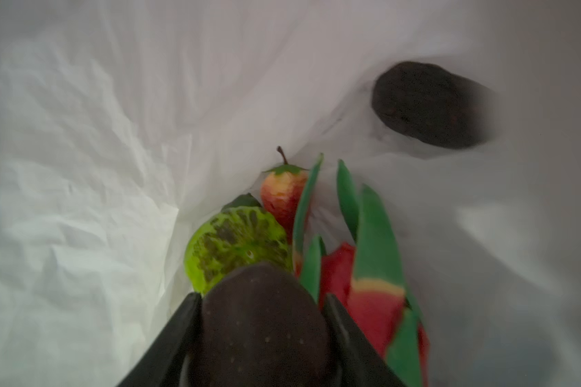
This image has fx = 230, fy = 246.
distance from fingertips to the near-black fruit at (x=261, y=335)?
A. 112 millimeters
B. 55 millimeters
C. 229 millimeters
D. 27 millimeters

D. 27 millimeters

